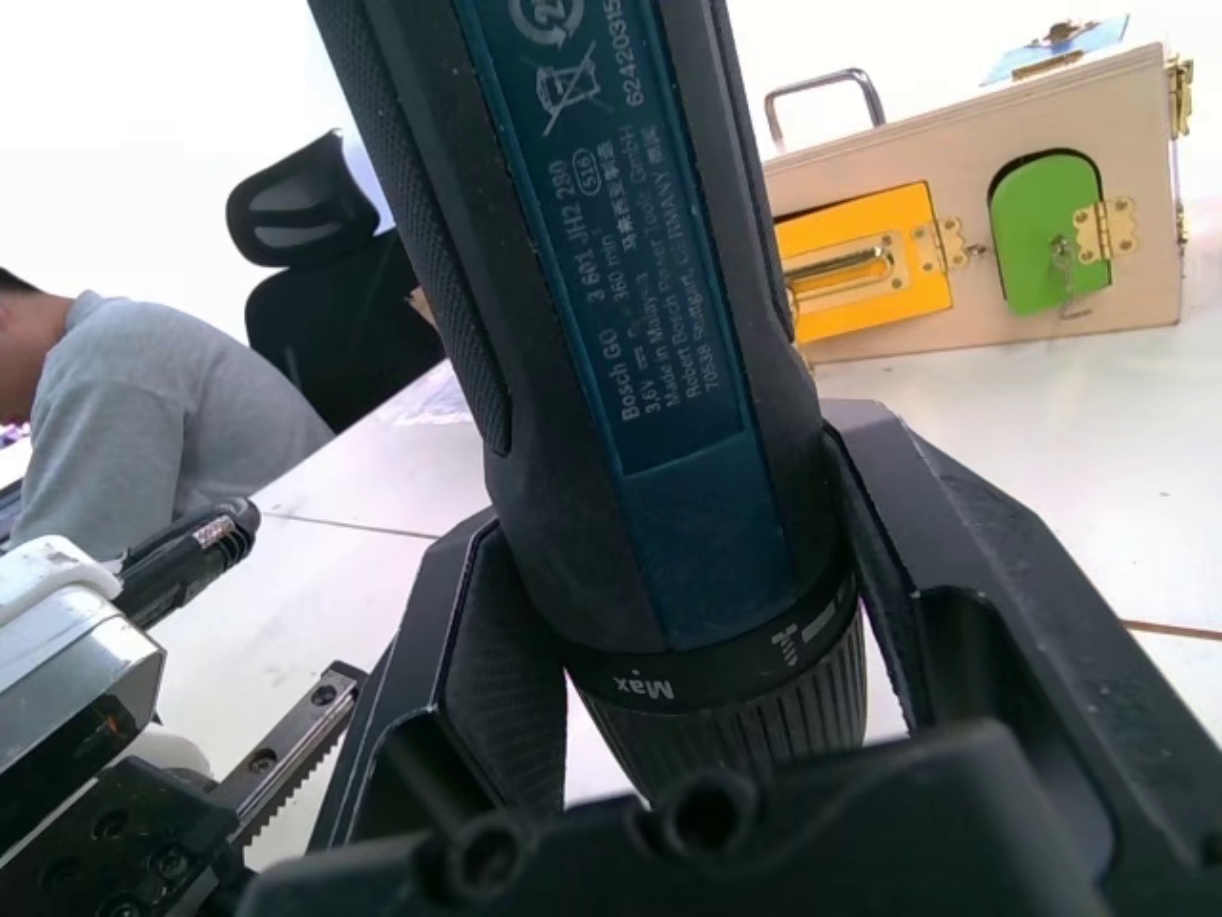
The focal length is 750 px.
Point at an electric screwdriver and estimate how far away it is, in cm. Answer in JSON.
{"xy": [562, 148], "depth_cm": 5.8}
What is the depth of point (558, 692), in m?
0.082
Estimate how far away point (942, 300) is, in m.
0.364
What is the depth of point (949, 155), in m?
0.329
